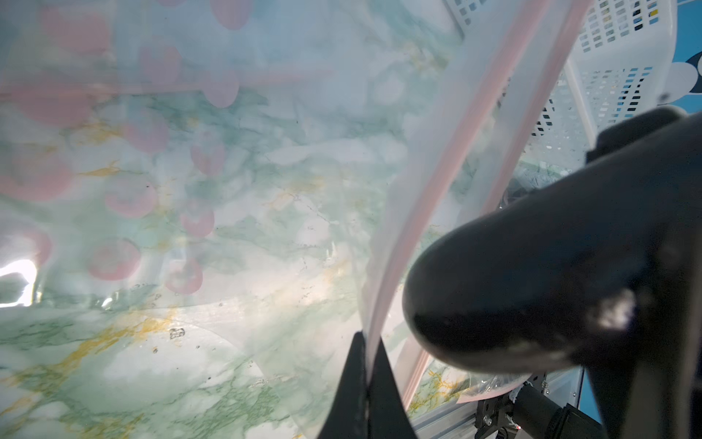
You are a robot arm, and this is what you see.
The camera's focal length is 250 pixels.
the camera and pixel (365, 260) more than 62 cm apart? Write 1 for yes and 0 for no. 0
Can you tell if pixel (374, 216) is more than 19 cm away from the camera? Write 1 for yes and 0 for no. 1
Compute the depth of pixel (110, 212) in camera coordinates. [centimetres] Digits only. 15.8
Say the depth of pixel (101, 142). [centimetres] Digits only. 15.2
How far is pixel (82, 404) from where the picture was taken, in centimetres? Digits only. 16.2
Distance between pixel (203, 325) and pixel (101, 142) please
[centimetres] Digits only. 13.5
What distance separates pixel (141, 238) from the camera, in centimetres? Digits only. 16.7
